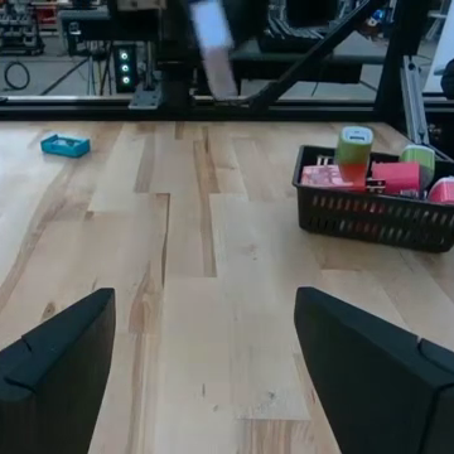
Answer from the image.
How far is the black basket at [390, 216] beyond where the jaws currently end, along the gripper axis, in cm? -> 24.2
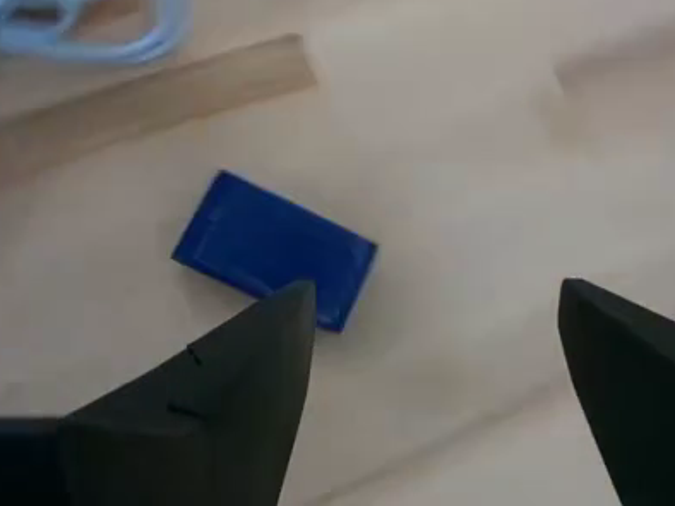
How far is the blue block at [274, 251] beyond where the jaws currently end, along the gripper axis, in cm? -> 6.9
